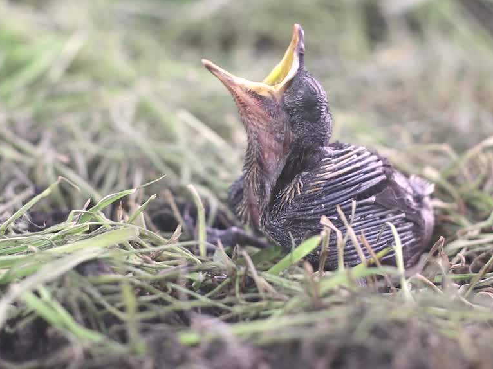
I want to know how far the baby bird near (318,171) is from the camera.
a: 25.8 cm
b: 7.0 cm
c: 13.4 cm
a
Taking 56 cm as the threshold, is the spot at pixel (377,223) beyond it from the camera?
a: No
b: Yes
a
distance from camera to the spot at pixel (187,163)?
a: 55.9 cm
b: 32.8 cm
b
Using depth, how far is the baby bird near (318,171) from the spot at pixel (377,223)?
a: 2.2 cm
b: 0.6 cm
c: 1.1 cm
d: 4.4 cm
a
